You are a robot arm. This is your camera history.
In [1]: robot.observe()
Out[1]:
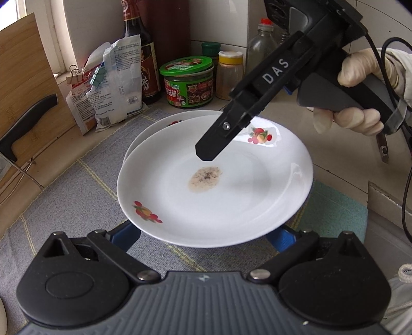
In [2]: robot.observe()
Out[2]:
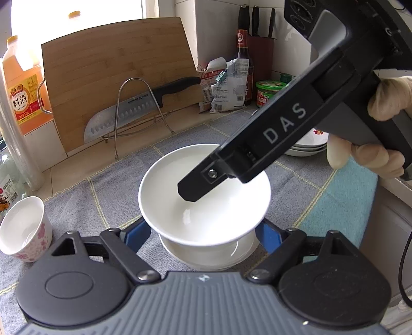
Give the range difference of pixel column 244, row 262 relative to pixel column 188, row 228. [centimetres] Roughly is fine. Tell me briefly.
Pixel column 244, row 262 is 4 cm farther back.

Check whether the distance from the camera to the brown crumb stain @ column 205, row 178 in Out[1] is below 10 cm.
no

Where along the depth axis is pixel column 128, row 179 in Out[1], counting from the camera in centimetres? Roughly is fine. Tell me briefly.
Around 15 cm.

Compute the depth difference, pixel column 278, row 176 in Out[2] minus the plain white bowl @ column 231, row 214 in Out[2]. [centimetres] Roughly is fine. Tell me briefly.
15 cm farther.

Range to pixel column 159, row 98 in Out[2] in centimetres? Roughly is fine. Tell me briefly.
Roughly 38 cm from the viewpoint.

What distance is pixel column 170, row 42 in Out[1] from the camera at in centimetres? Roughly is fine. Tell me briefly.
The camera is 33 cm from pixel column 170, row 42 in Out[1].

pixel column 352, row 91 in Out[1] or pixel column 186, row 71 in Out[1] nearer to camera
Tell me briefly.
I'd say pixel column 352, row 91 in Out[1].

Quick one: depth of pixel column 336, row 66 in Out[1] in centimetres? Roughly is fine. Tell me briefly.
The camera is 10 cm from pixel column 336, row 66 in Out[1].

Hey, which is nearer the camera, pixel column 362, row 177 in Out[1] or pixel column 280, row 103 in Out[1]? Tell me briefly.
Pixel column 362, row 177 in Out[1] is closest.

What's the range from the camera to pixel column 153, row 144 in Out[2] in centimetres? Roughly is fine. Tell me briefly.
Depth: 41 cm.

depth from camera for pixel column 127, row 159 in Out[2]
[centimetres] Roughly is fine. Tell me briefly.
Around 36 cm.

